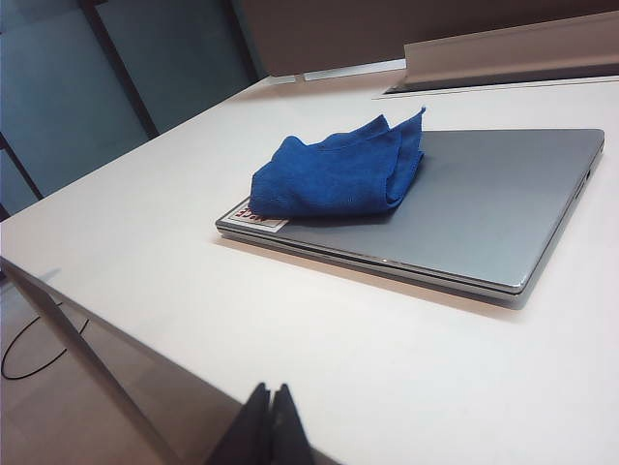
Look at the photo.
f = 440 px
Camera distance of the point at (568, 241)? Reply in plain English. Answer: 322 millimetres or so.
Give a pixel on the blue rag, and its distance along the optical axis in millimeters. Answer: (338, 174), 450 millimetres
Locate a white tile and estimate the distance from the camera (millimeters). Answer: This image doesn't seem to have a white tile in it.
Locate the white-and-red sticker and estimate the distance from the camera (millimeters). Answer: (256, 219), 459 millimetres
